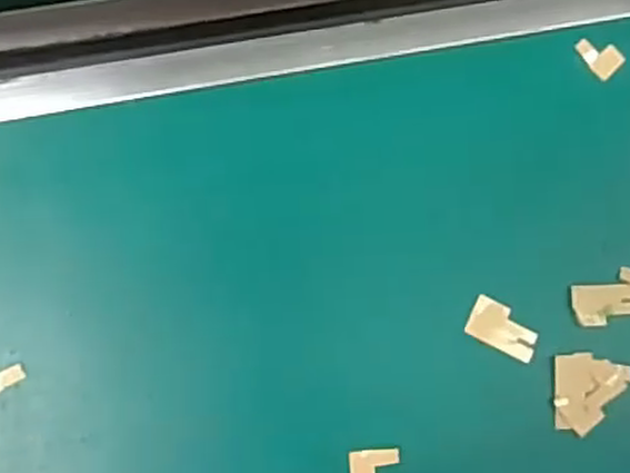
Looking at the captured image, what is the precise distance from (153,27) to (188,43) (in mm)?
15

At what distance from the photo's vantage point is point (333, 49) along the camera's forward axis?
31.4 centimetres

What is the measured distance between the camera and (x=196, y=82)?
0.314 meters

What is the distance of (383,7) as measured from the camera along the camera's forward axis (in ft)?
1.041

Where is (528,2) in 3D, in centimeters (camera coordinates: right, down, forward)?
(8.5, -9.3, 32.8)

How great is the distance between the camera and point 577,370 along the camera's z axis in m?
0.306

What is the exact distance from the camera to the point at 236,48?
1.034ft

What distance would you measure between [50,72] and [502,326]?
0.193 meters

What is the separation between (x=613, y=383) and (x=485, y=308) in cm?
5.7

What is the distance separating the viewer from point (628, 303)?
0.312 meters

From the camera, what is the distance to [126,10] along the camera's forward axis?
0.319 m

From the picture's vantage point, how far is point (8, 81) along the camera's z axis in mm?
309

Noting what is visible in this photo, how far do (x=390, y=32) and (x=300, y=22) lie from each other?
1.36 inches

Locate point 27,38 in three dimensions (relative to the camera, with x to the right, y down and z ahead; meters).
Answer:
(-0.105, -0.072, 0.309)

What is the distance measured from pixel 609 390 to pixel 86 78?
22.9 centimetres

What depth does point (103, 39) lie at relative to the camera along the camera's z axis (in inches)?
12.39

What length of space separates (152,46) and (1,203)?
1.020 feet

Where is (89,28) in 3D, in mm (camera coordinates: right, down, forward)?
(-84, -78, 314)
